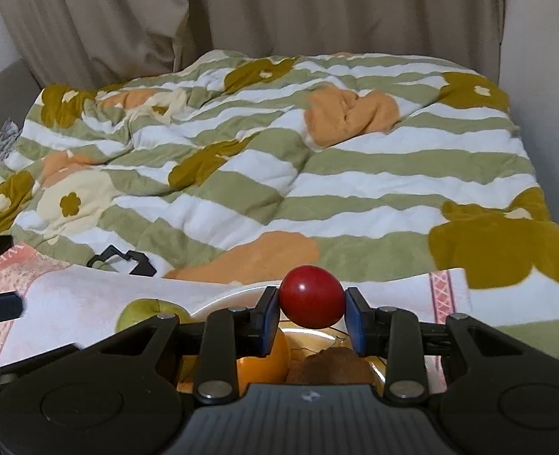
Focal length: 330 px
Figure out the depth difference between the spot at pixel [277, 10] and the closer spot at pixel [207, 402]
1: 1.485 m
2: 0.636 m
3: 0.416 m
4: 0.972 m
4
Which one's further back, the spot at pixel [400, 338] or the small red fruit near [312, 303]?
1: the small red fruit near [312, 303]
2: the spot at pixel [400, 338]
1
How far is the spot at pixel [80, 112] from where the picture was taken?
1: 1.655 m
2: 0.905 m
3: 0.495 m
2
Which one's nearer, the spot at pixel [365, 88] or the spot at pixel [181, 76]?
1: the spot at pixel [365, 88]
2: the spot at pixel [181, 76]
1
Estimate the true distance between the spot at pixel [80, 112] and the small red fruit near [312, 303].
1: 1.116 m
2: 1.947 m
1
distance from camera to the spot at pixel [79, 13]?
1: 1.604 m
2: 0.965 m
2
